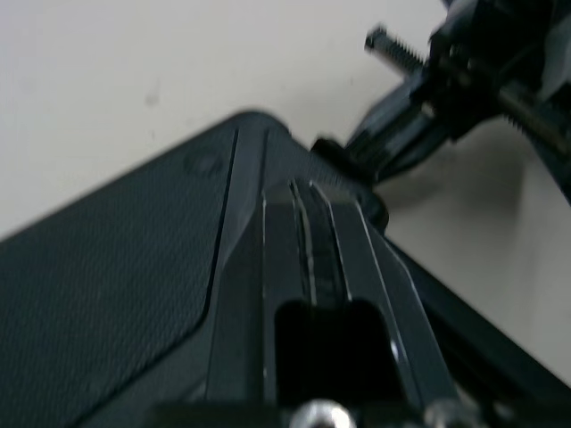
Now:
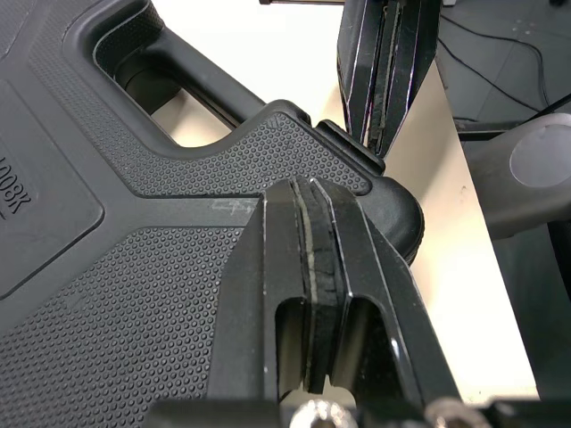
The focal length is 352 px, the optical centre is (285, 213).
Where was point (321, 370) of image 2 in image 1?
on the gripper
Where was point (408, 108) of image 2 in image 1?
moved
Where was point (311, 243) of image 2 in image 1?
moved
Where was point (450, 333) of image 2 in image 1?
out of view
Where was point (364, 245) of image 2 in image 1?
on the gripper
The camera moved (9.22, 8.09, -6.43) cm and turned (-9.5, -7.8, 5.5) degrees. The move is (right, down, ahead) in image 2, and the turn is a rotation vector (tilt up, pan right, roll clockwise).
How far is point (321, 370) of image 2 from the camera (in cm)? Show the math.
Same point in image 1: it moves with the camera, so can't triangulate
Depth by eye ≈ 6.4 cm
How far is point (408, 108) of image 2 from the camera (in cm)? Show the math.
Same point in image 1: it moved, so can't triangulate
Depth by eye ≈ 12.3 cm
